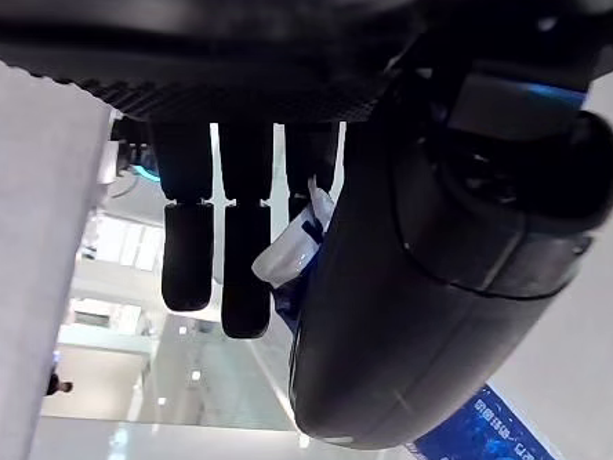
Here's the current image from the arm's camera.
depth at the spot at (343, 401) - 0.070 meters
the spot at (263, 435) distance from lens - 0.652 meters
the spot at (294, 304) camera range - 0.111 meters
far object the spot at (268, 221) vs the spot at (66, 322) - the spot at (66, 322)
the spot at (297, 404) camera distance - 0.078 meters
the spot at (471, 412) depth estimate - 0.103 meters
